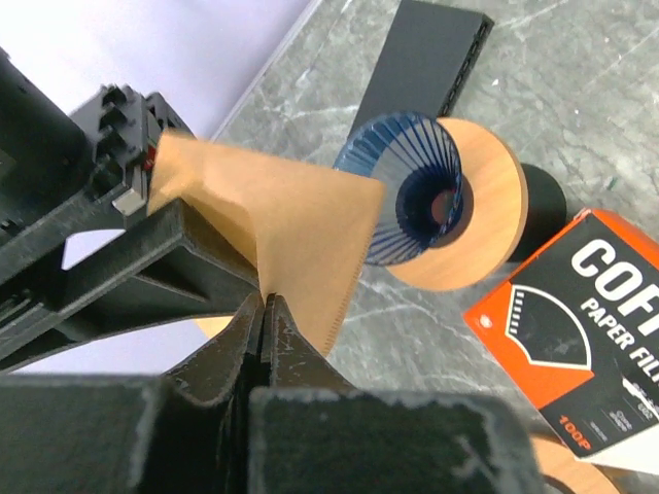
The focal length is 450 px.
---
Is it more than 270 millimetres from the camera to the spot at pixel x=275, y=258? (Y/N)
N
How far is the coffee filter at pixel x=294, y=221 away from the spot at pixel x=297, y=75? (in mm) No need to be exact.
520 millimetres
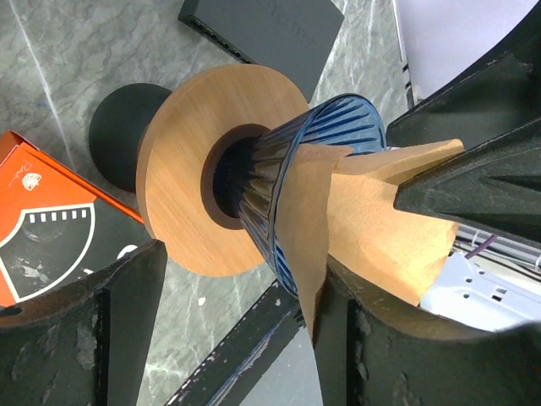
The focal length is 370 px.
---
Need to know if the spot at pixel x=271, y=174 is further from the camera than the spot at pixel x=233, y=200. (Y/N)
N
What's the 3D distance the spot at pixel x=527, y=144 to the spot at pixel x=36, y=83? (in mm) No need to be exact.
283 millimetres
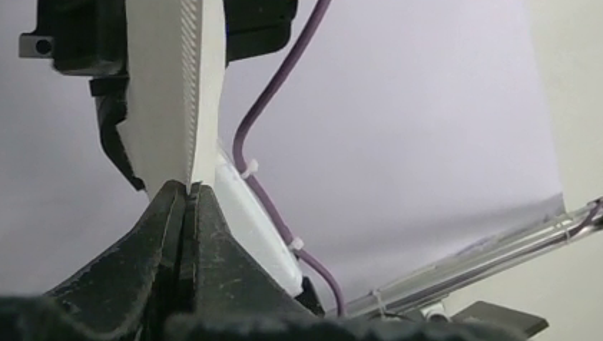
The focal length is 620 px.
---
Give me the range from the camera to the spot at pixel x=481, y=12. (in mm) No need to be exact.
843 millimetres
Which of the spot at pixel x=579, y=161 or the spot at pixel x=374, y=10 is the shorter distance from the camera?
The spot at pixel x=374, y=10
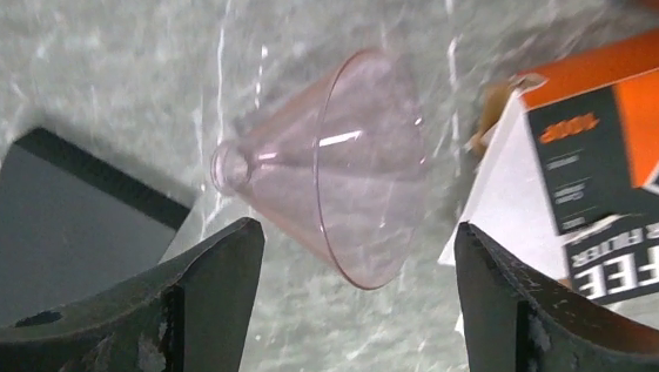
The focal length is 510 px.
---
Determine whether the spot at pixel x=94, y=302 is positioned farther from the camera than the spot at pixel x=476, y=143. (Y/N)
N
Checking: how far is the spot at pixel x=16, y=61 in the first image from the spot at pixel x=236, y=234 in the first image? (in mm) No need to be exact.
598 millimetres
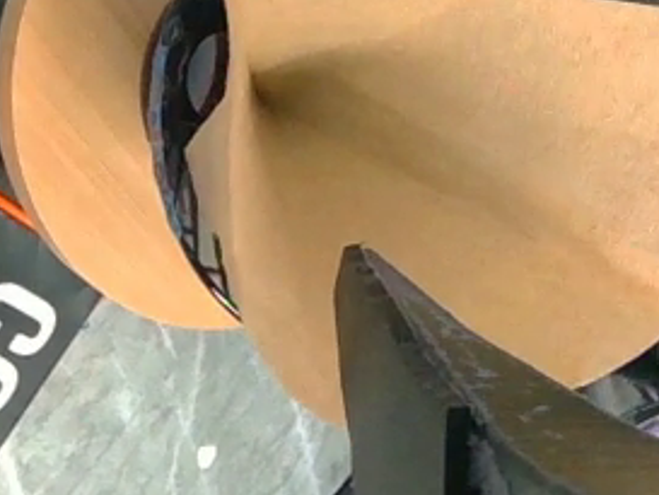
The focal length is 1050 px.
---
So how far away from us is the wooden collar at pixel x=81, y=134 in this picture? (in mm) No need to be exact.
218 millimetres
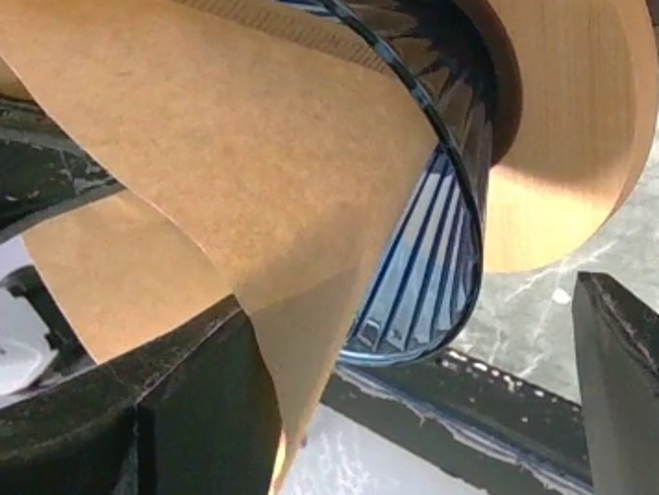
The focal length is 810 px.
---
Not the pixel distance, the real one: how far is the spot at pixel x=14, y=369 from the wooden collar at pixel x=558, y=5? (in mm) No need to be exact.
529 millimetres
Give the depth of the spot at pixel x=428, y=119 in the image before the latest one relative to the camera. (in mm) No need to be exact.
182 millimetres
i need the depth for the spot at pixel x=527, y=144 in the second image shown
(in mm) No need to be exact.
136 millimetres
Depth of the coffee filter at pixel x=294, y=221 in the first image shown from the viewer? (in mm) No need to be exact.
161 millimetres
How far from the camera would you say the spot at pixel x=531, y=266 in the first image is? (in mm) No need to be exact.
361 millimetres
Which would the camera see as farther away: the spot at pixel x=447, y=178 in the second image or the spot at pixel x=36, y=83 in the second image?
The spot at pixel x=36, y=83 in the second image
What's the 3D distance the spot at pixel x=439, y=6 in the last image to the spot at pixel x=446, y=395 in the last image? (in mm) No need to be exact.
392 millimetres
